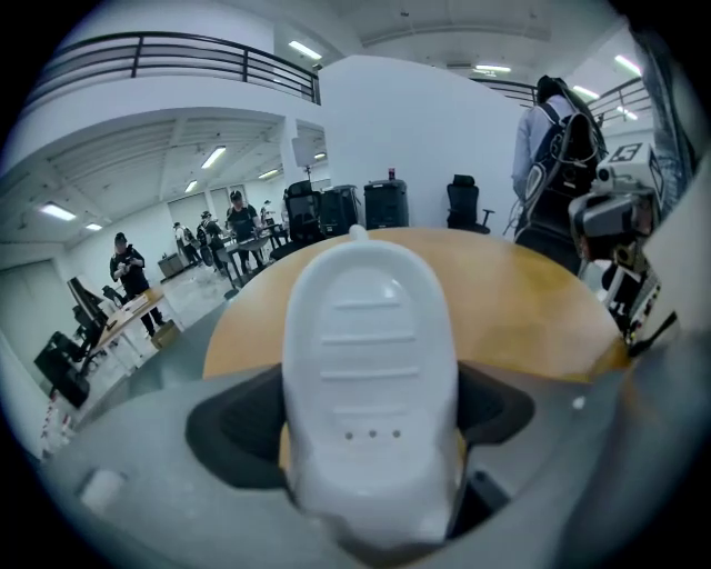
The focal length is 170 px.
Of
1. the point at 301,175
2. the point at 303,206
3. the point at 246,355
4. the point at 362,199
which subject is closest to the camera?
the point at 246,355

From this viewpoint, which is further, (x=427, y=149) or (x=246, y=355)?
(x=427, y=149)

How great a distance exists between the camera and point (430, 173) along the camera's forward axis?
211.9 centimetres

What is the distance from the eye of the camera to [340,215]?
2.41 metres

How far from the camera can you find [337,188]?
226.3 centimetres

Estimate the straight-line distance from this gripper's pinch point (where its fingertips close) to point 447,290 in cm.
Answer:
27.7

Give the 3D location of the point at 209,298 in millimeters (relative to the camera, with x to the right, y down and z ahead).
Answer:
(-2508, 265, 2220)

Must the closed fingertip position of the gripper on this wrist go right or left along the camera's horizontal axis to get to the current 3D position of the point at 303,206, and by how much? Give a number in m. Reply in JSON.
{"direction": "left", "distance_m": 0.654}

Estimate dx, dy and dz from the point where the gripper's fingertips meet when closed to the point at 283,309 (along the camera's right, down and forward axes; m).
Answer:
(-0.162, 0.001, 0.208)

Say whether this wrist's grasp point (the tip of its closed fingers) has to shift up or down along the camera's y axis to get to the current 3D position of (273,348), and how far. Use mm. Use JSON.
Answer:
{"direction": "down", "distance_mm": 49}

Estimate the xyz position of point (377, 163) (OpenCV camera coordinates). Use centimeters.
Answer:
(27.7, -194.3, 239.0)

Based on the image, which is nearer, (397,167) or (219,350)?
(219,350)

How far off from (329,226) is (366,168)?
46.76 inches

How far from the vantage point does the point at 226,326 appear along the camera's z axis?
28.3 cm

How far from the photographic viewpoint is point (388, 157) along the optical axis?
225.8 centimetres

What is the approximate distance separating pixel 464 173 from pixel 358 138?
179.5 cm

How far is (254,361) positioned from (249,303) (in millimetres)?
180

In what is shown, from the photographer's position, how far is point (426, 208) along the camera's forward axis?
2391 millimetres

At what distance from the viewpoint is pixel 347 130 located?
2282 mm

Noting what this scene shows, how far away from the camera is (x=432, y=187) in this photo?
7.210ft

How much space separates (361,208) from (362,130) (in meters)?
1.34

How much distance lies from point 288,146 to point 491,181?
2.97 m

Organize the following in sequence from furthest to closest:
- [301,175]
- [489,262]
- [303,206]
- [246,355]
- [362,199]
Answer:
[362,199] → [301,175] → [303,206] → [489,262] → [246,355]

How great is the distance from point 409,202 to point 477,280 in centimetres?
254.0

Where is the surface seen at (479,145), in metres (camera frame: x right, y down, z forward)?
(1.628, -1.884, 1.596)

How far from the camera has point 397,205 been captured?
2022mm

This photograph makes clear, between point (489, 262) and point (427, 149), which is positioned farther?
point (427, 149)
